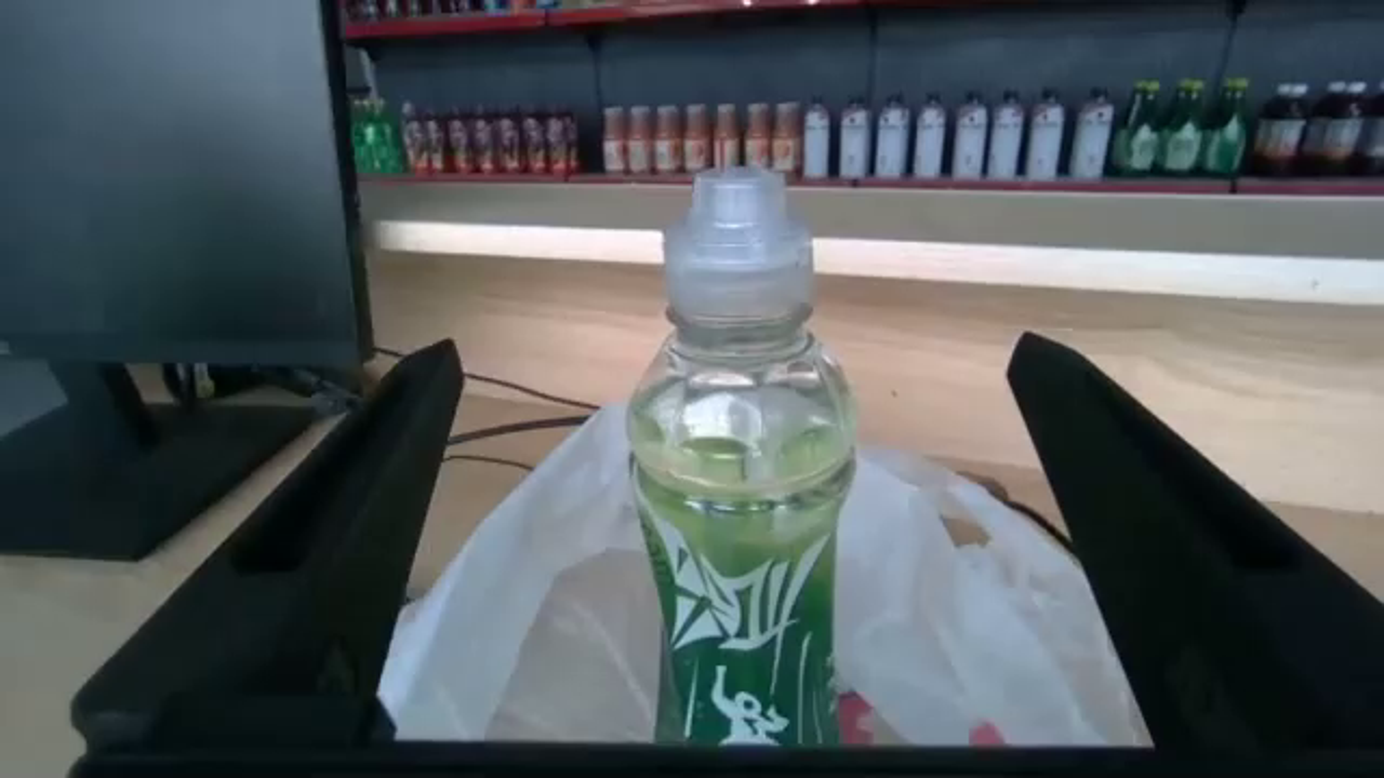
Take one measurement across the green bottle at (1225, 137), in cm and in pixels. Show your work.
Physical span ~ 19.0 cm
Opposite edges: (1220, 176), (1233, 78)
Span in the image = sqrt((1233 - 1220)**2 + (176 - 78)**2) = 99 px
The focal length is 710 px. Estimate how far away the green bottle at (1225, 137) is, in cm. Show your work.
Distance = focal length * physical span / span in the image = 710 * 19.0 / 99 = 136.3 cm
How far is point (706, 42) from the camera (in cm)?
167.9
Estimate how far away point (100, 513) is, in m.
0.45
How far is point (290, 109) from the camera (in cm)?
37.5
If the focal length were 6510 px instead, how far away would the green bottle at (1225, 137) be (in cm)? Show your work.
Distance = focal length * physical span / span in the image = 6510 * 19.0 / 99 = 1249.4 cm
